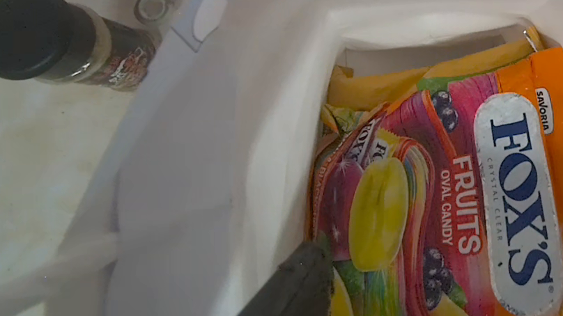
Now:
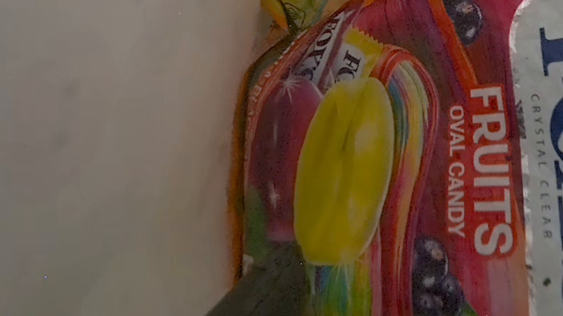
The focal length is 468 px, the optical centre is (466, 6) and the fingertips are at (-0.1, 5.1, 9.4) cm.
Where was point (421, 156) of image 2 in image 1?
[425, 201]
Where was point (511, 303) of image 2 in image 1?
[480, 278]
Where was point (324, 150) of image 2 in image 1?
[365, 203]
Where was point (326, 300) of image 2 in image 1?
[371, 291]
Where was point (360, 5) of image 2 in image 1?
[384, 114]
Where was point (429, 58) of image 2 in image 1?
[427, 143]
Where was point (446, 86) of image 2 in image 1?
[438, 159]
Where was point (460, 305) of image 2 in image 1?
[451, 283]
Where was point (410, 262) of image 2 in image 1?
[421, 262]
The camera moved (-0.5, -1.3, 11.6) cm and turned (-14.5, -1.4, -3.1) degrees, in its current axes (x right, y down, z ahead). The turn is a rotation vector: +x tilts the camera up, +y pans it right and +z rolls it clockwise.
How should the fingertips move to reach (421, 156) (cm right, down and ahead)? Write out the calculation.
Same point in image 1: (425, 201)
Lens distortion: small, but non-square pixels can throw off triangulation
Depth by eye: about 14.3 cm
Right of the camera: about -1.4 cm
Down from the camera: about 4.3 cm
Offset = (right, down, depth) - fingertips = (-1.4, 4.3, 14.3) - (-0.1, 5.1, 9.4) = (-1.3, -0.8, 4.9) cm
Is that point where the fingertips would close? no
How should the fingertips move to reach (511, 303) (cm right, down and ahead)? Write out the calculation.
Same point in image 1: (480, 278)
Lens distortion: small
Without the rotation = (480, 278) rotated by (14.5, 1.4, 3.1) degrees = (479, 138)
Shift in y = 138 - 303 = -165 px
Pixels from centre = 138 - 6 = 132 px
Depth = (focal length * move down - pixels from centre * move ahead) / shift = (468 * (-1.3) - 132 * 11.6) / (-165) = (-608.4 - 1531.2) / (-165) = -2139.6 / (-165) = 13.0 cm
Right of the camera: about 1.3 cm
Down from the camera: about 7.7 cm
Offset = (right, down, depth) - fingertips = (1.3, 7.7, 13.0) - (-0.1, 5.1, 9.4) = (1.4, 2.6, 3.6) cm
Is that point where the fingertips would close? no
